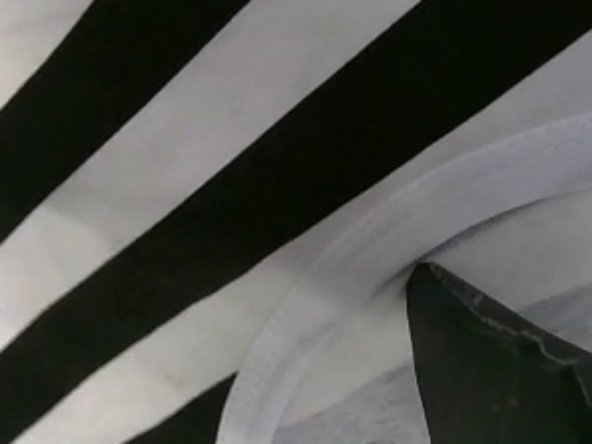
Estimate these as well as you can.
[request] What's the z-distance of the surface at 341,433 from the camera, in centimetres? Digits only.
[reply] 17.7
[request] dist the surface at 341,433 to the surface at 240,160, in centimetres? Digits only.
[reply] 6.9
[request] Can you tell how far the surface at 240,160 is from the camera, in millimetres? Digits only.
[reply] 148
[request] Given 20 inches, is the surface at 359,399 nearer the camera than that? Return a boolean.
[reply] true
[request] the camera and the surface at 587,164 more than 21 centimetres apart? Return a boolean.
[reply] false
